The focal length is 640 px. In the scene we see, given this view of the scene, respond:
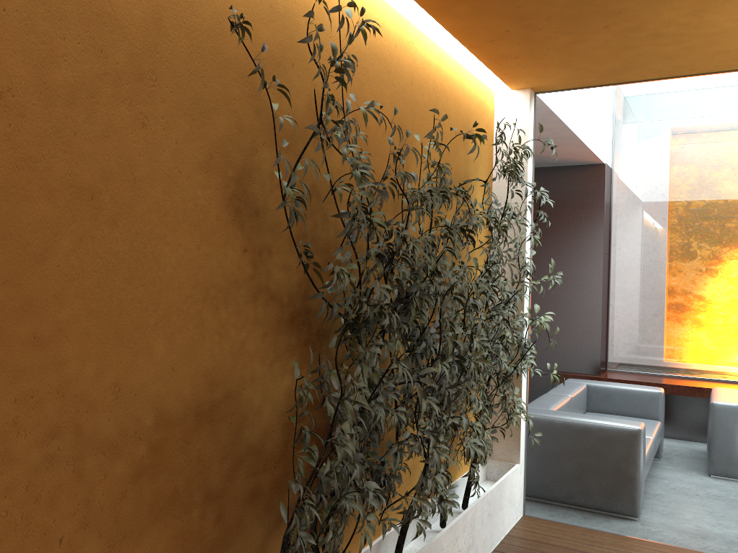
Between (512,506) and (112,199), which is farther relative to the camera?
(512,506)

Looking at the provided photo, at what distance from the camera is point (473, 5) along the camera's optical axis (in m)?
3.08

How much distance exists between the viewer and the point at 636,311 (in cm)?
747

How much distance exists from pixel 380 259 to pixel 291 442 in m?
0.82

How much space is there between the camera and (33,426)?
1539mm

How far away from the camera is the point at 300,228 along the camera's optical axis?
97.9 inches

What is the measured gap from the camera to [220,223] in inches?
82.3

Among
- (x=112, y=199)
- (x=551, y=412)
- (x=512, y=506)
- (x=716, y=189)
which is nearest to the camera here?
(x=112, y=199)

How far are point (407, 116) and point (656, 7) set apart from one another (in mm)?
1282

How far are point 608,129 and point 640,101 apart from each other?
0.54 m

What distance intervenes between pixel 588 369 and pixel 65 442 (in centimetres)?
655

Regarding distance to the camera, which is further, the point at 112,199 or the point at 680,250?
the point at 680,250

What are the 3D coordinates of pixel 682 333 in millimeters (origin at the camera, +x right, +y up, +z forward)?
(3546, -649, 7238)

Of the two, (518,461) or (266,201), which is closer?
(266,201)

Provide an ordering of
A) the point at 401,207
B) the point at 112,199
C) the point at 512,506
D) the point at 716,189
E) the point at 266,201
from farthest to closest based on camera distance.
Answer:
the point at 716,189
the point at 512,506
the point at 401,207
the point at 266,201
the point at 112,199

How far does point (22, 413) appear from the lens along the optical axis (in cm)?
151

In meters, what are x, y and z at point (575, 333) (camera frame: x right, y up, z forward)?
(2.37, -0.66, 7.34)

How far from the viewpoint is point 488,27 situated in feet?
11.0

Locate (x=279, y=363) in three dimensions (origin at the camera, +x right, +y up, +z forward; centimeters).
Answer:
(-33, -33, 239)

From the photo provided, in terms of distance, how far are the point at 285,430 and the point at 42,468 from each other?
3.30 feet

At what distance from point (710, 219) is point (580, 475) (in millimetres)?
3934

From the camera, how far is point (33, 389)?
5.04ft

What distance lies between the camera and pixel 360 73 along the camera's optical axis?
287 cm
